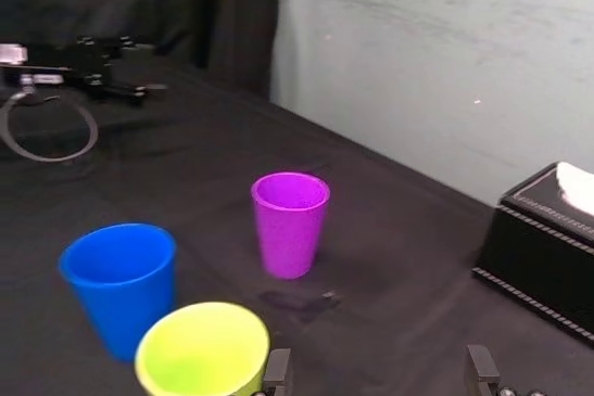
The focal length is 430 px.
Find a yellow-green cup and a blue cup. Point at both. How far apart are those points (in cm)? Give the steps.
Yellow-green cup: pixel (205, 378), depth ≈ 25.9 cm
Blue cup: pixel (119, 286), depth ≈ 24.9 cm
Offset across the image ≈ 7.4 cm
Depth offset = 25.9 - 24.9 = 1.0 cm
Distance = sqrt(offset across the image^2 + depth offset^2) = sqrt(7.4^2 + 1.0^2) = 7.5 cm
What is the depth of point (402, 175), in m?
0.591
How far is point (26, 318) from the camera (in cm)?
32.0
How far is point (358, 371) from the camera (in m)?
0.317
